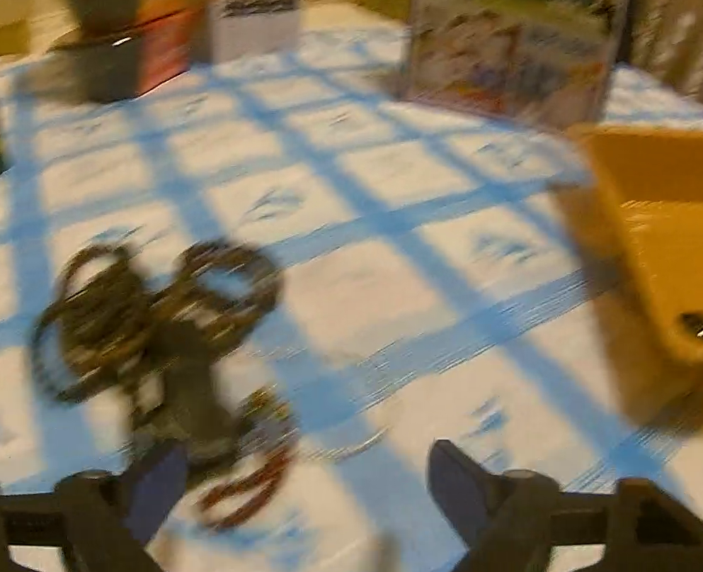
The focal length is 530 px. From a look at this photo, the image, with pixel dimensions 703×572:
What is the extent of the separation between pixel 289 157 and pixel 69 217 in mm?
182

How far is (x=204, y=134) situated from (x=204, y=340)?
0.952ft

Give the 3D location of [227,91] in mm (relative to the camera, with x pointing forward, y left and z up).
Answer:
(540, 132, 215)

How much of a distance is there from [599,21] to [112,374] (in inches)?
20.71

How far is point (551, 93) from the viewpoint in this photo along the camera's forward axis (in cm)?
50.5

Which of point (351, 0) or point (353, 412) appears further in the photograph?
point (351, 0)

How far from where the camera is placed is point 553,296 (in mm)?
315

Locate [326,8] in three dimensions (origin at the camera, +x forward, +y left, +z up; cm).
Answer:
(95.1, 4.1, 55.4)

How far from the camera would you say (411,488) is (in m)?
0.207

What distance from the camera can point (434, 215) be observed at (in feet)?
1.224

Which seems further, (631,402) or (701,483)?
(631,402)

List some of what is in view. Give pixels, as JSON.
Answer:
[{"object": "reddish bracelet", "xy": [251, 487]}]

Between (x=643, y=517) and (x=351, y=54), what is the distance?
2.316ft

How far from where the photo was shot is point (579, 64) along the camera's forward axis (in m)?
0.477

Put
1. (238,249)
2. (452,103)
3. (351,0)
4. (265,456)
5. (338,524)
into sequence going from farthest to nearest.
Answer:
(351,0) > (452,103) > (238,249) > (265,456) > (338,524)

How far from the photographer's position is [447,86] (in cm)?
52.8

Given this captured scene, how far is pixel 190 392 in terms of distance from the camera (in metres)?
0.201

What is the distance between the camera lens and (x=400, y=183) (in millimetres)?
405
